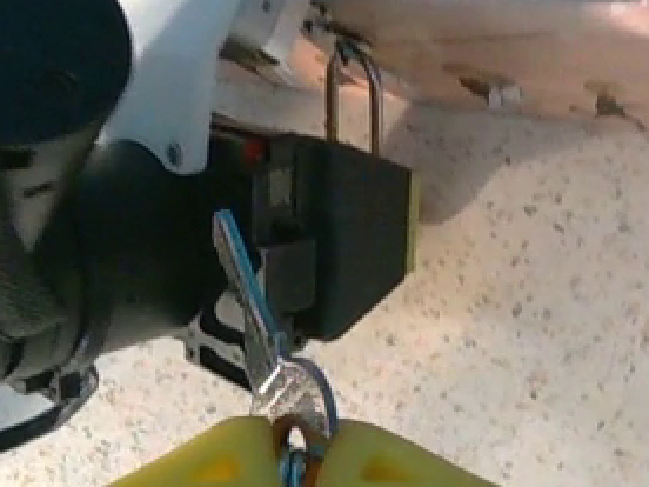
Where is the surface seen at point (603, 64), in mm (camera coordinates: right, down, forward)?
(78, -50, 257)

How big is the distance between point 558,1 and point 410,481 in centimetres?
18.0

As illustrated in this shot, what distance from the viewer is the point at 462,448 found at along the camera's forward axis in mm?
298

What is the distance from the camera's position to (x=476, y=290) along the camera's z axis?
313mm

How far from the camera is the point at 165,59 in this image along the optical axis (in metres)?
0.240

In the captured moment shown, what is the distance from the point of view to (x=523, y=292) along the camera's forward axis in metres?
0.304

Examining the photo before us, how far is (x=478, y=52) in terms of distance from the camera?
0.278 m

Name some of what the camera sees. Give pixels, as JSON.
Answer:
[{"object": "key", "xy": [252, 302]}]

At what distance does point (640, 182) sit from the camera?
295 mm

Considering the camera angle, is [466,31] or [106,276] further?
[466,31]

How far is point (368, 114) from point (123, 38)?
200mm

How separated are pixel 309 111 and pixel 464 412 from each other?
0.466 ft

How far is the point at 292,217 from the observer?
25.2 centimetres

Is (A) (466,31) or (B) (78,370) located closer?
(B) (78,370)

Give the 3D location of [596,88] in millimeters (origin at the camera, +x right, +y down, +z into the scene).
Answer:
(81, -47, 275)

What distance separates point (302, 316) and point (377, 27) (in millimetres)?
93

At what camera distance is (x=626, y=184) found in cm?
29.7
